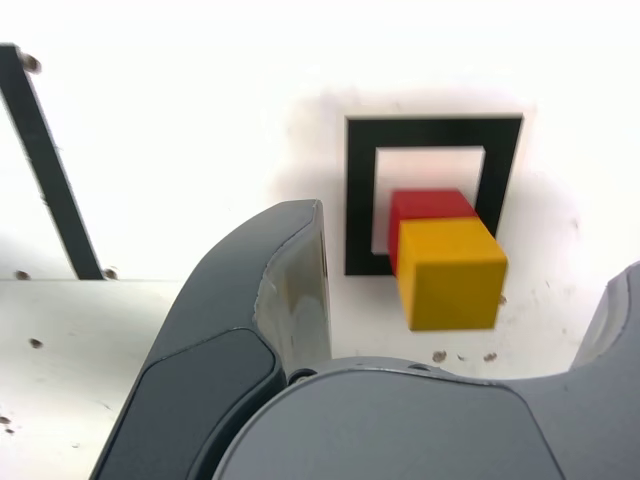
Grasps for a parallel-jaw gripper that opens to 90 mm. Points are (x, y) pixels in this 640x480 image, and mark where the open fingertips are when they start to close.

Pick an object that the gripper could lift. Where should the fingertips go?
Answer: [[386, 294], [503, 233]]

